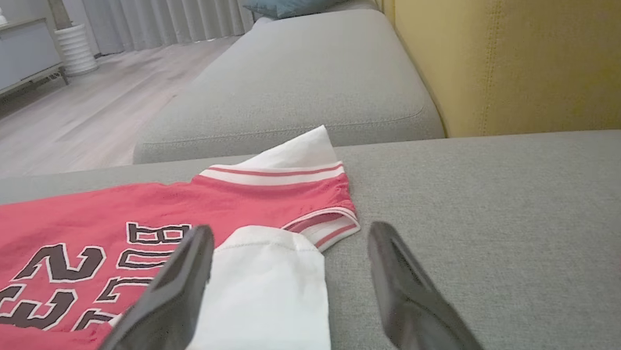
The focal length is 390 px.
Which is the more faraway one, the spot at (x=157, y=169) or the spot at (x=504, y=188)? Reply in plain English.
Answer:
Between the spot at (x=157, y=169) and the spot at (x=504, y=188), the one lying at greater depth is the spot at (x=157, y=169).
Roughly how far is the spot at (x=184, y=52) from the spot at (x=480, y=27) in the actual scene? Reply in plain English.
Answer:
Taking depth into account, the spot at (x=184, y=52) and the spot at (x=480, y=27) are 322.4 cm apart.
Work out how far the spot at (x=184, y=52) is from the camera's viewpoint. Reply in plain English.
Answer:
From the lens, the spot at (x=184, y=52) is about 334.0 cm away.
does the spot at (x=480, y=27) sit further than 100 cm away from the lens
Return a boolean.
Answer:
False
